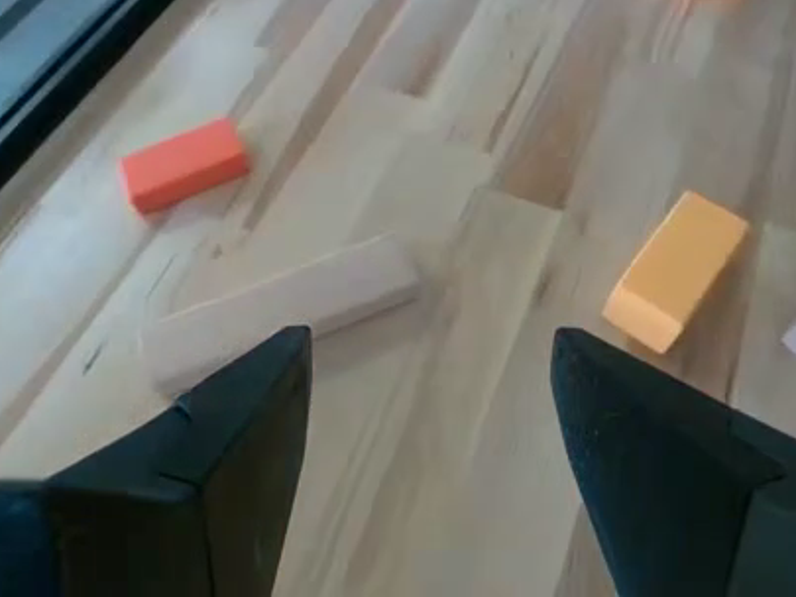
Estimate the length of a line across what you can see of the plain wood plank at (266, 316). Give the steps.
True size ≈ 12.1 cm
Endpoints: (145, 365), (410, 259)
Size in pixels = √((410 - 145)² + (365 - 259)²) = 285 px
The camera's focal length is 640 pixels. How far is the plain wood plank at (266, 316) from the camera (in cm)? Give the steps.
Depth = focal length × true size / size in pixels = 640 × 12.1 / 285 = 27.2 cm
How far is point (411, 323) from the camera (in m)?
0.281
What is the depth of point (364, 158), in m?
0.332
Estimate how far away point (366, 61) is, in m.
0.370
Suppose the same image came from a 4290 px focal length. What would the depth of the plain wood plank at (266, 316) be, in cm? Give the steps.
Depth = focal length × true size / size in pixels = 4290 × 12.1 / 285 = 182.1 cm
